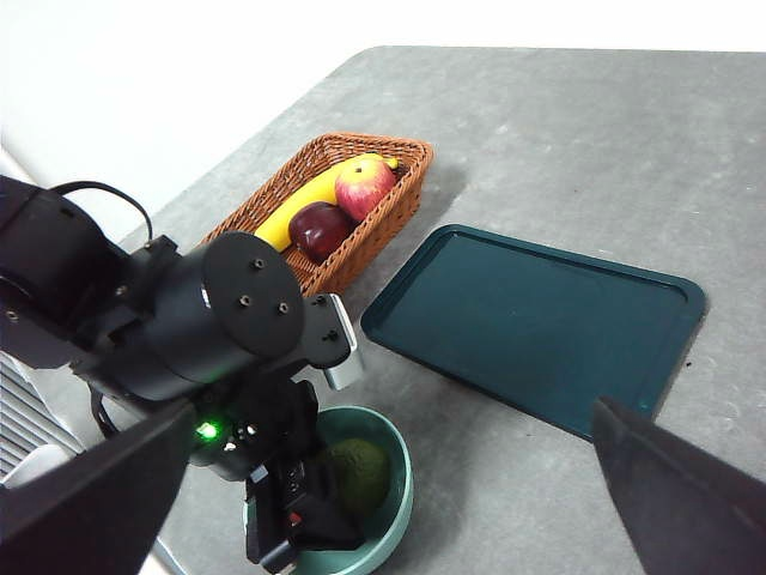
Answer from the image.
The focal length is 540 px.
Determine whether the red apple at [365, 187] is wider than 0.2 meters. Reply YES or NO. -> NO
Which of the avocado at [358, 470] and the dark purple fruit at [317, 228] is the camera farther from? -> the dark purple fruit
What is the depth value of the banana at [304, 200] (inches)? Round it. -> about 24 inches
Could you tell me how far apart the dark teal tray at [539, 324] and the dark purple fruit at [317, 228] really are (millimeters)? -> about 247 millimeters
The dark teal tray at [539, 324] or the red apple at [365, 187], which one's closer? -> the dark teal tray
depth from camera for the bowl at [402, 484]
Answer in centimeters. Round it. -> about 38 centimeters
